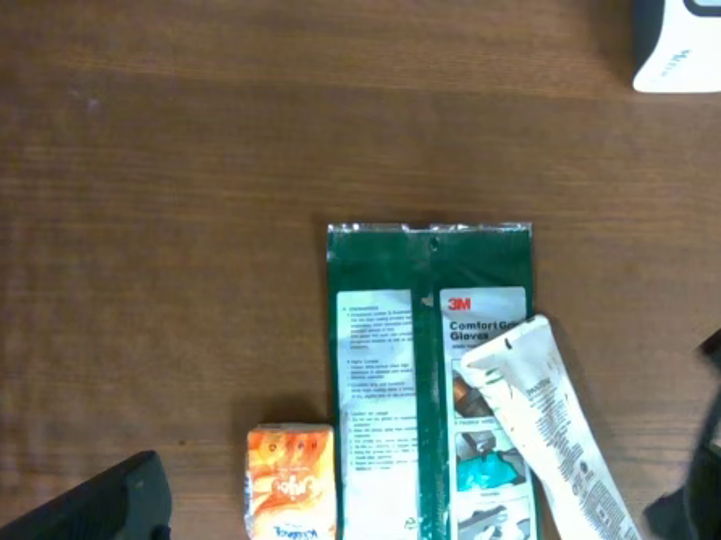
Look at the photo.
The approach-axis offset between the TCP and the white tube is 226mm.
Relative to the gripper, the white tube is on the right.
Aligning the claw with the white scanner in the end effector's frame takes 180mm to the right and 70mm up.
